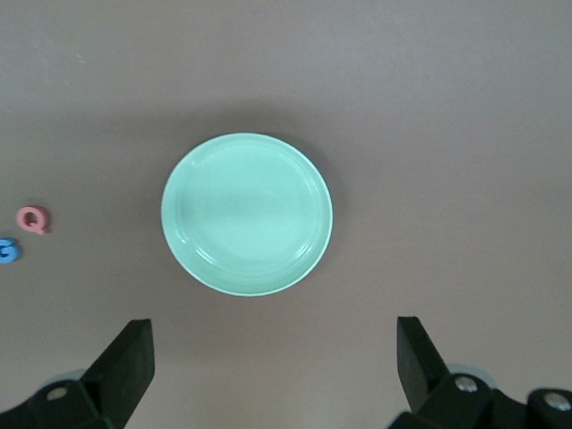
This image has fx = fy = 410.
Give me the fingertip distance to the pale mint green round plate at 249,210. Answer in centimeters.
34.0

